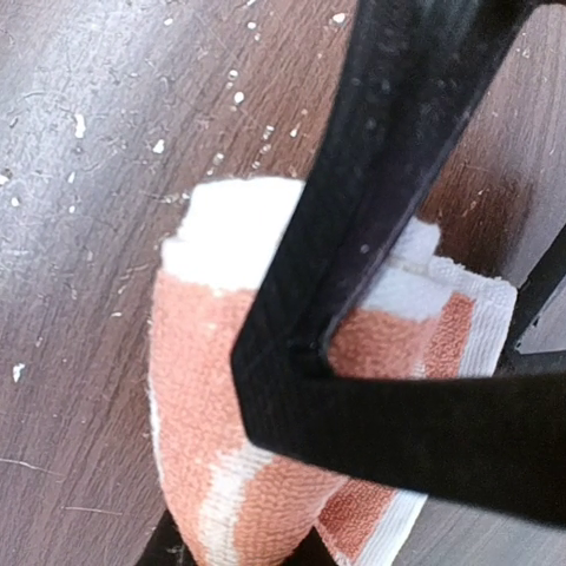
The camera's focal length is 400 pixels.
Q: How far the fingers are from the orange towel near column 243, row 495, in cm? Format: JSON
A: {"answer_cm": 4.5}
